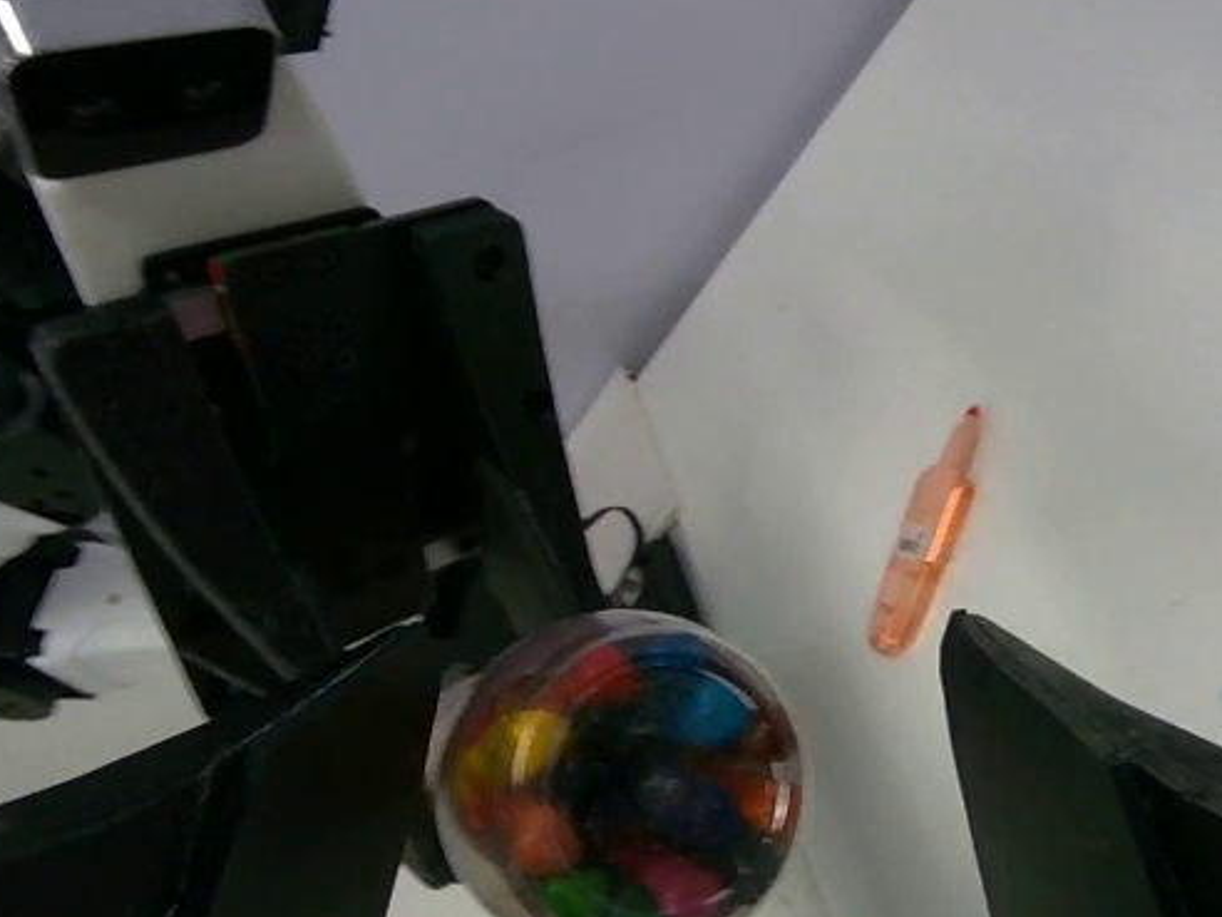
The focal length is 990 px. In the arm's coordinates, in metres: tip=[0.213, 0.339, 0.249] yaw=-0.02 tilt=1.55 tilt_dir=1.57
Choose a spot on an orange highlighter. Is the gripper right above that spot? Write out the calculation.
Orange highlighter: pixel (942, 495)
Going straight down, the gripper lands at: (688, 641)
Error right in the image ≈ -0.083 m, after correcting for the viewing angle (in raw pixels, the point is right of the landing spot)
Error up in the image ≈ 0.188 m
Image right, in the arm's axes = (cos(yaw), sin(yaw)) = (cos(-0.02), sin(-0.02)) = (1.000, -0.020)
Image up, in the arm's axes = (-sin(yaw), cos(yaw)) = (0.020, 1.000)
Move = error right * image right + error up * image up = -0.083 * (1.000, -0.020) + 0.188 * (0.020, 1.000) = (-0.079, 0.190) m
New position = tip + move = (0.213, 0.339) + (-0.079, 0.190) = (0.134, 0.529) m
Length of the move = sqrt((-0.079)^2 + 0.190^2) = 0.206 m
Lined up (within 0.02 m)? 0.206 >= 0.02, so no
